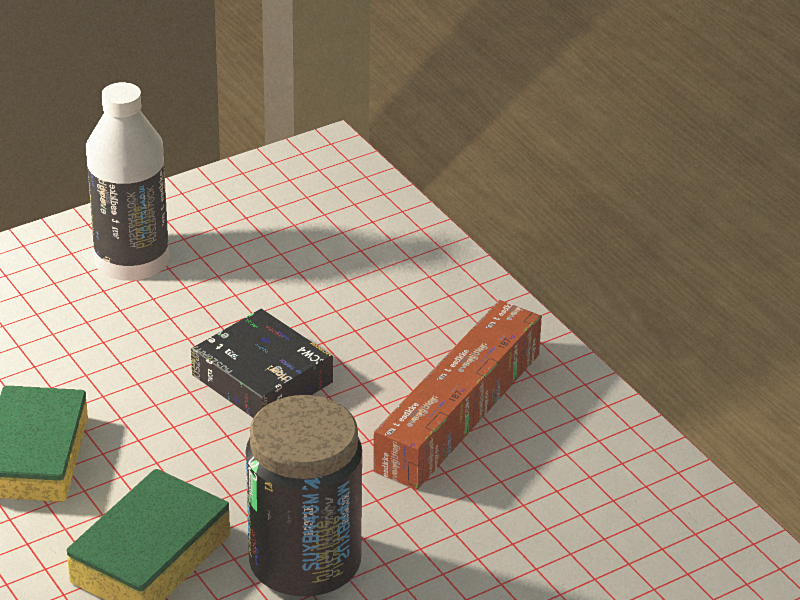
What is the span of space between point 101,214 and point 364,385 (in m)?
0.258

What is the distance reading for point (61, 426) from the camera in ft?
5.723

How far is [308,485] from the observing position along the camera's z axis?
158.1 cm

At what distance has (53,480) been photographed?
1708 millimetres

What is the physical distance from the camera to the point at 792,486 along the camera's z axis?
314.0cm

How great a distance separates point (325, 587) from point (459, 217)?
1998 millimetres

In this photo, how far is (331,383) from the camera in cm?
183.2

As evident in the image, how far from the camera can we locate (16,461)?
171.3cm

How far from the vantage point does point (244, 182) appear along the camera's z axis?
2.042m

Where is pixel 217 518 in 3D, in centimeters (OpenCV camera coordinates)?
(-12.8, 15.3, 166.8)

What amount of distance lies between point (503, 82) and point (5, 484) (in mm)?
2295

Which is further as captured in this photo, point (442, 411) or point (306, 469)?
point (442, 411)

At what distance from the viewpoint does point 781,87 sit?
391.0 centimetres

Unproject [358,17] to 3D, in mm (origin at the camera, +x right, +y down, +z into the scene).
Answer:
(-57, -391, 3292)

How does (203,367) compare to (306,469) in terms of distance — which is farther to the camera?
(203,367)

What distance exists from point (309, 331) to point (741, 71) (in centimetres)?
219.8

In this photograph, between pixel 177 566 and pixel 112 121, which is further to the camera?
pixel 112 121

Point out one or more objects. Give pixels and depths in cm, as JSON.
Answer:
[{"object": "box", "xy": [261, 363], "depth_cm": 180.5}, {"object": "sponge", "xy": [39, 441], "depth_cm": 173.1}]
